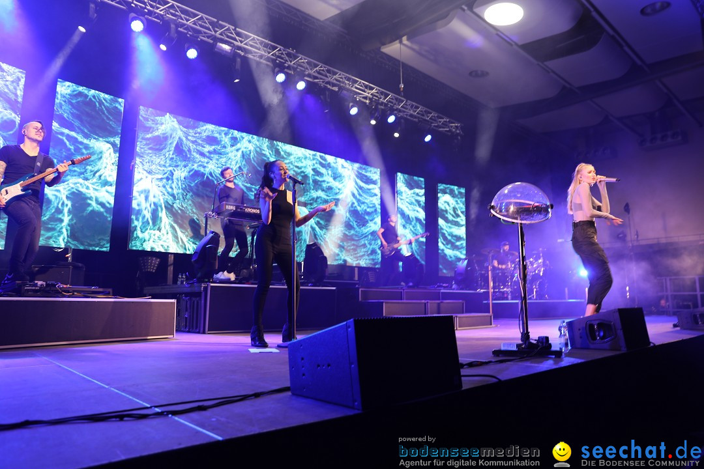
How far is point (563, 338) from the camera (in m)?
3.589
